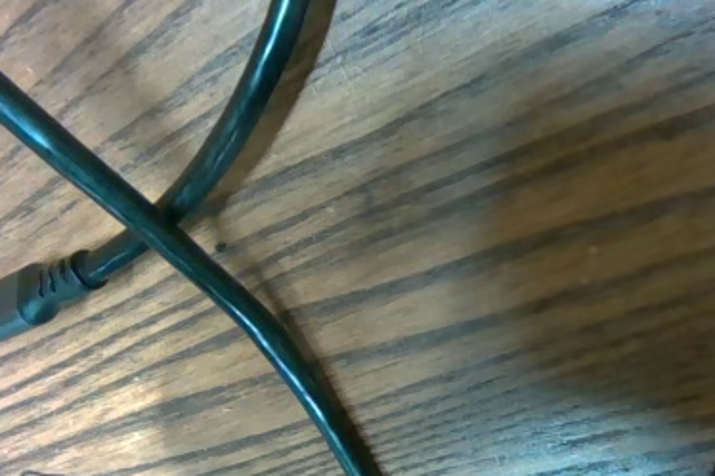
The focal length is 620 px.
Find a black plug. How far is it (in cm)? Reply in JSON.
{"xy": [16, 302], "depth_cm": 10.7}
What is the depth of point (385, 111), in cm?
9.1
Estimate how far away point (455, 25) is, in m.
0.085
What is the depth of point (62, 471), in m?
0.132
